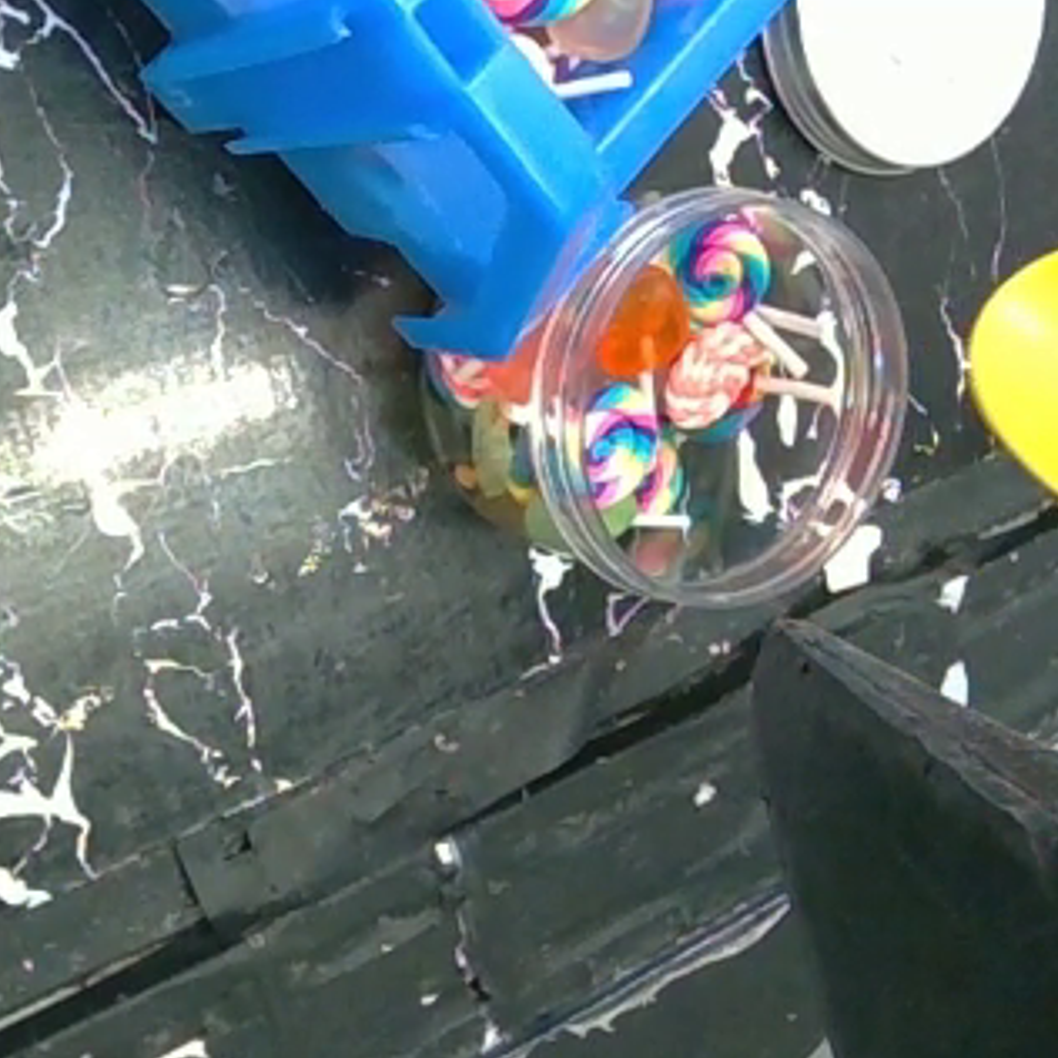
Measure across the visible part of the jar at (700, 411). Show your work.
True size ≈ 9.1 cm
Edges: (526, 536), (886, 279)
Size in pixels = √((886 - 526)² + (536 - 279)²) = 442 px
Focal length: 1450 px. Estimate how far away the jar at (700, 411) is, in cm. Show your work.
Depth = focal length · true size / size in pixels = 1450 · 9.1 / 442 = 29.9 cm
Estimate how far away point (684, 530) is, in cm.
33.5
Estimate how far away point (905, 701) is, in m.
0.12
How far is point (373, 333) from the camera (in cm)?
31.3
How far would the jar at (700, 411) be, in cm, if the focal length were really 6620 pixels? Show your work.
Depth = focal length · true size / size in pixels = 6620 · 9.1 / 442 = 136.3 cm
